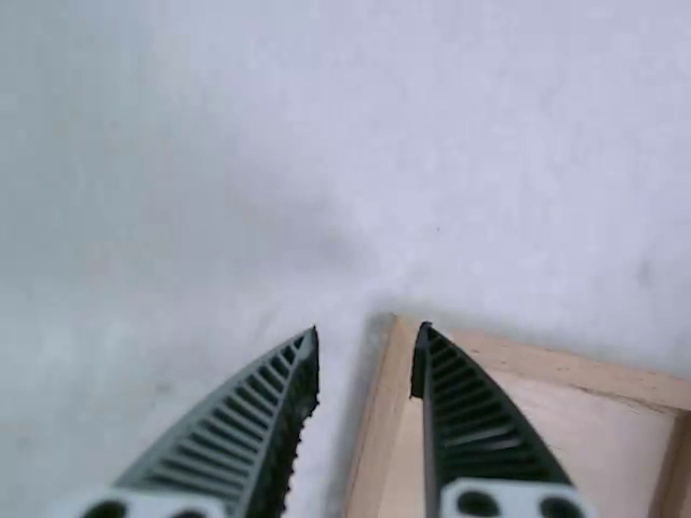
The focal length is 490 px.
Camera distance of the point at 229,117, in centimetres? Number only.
15

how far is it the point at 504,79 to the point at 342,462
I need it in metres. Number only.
0.13

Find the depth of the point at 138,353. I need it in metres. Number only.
0.15

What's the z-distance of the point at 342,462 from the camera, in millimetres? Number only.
156

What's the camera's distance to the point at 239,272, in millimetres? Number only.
151

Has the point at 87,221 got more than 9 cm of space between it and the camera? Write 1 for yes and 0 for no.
1

